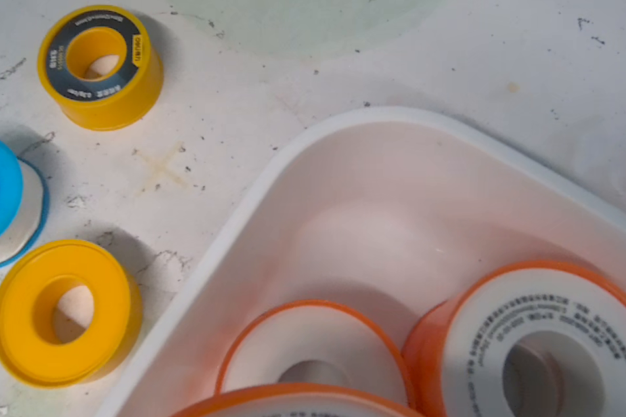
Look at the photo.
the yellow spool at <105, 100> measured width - 5 cm
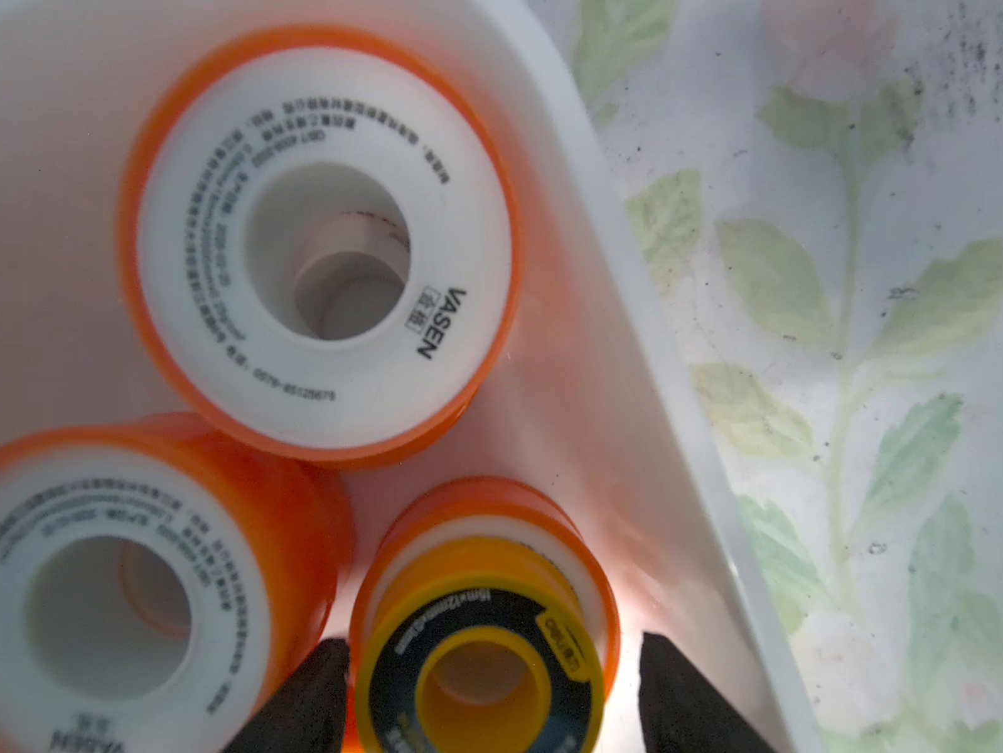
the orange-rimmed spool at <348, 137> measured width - 7 cm
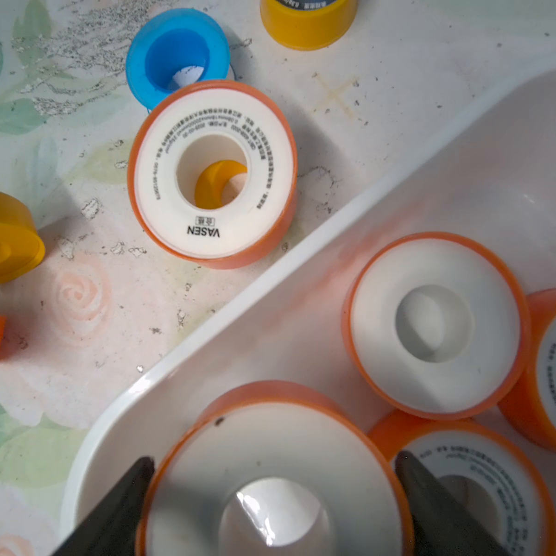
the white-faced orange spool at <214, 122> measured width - 7 cm
